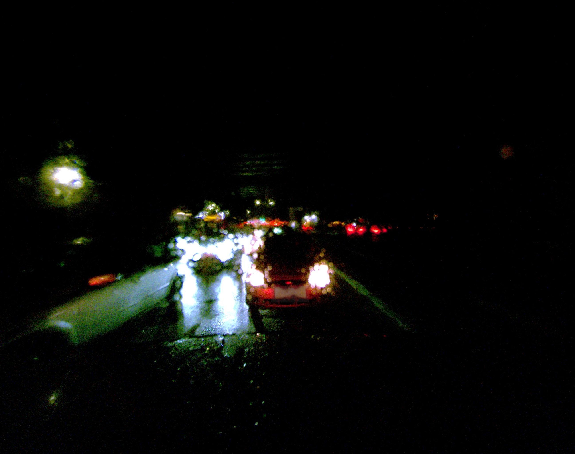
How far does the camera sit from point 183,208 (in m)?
23.7

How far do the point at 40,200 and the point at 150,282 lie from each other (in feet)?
38.3

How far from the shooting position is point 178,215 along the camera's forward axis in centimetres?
2240

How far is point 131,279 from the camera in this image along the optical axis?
3.08 m

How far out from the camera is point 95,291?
7.84 ft

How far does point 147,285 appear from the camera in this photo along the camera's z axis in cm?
342

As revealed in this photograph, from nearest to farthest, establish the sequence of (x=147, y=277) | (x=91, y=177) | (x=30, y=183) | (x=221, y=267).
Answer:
(x=147, y=277) < (x=221, y=267) < (x=30, y=183) < (x=91, y=177)

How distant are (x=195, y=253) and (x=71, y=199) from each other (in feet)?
30.0

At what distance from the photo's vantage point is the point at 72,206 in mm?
11236

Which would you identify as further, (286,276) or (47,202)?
(47,202)

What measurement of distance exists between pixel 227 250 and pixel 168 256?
4.04 metres

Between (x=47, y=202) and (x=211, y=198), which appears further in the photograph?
(x=211, y=198)

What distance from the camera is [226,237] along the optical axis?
1024cm

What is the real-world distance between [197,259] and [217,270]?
34.1 inches

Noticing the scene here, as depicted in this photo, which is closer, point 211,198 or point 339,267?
point 339,267

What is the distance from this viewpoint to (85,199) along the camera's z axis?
1201 centimetres

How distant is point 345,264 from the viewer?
25.7 ft

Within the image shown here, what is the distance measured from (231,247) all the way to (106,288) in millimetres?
6032

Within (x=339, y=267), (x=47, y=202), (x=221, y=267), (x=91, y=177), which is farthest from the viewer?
(x=91, y=177)

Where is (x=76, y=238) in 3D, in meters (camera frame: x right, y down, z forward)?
(-12.01, 0.54, 11.41)

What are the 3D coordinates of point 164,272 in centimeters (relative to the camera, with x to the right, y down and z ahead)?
(-242, 84, 393)

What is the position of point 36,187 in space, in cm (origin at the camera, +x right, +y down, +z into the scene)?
(-1202, -199, 964)

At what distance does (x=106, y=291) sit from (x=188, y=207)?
25.0 m
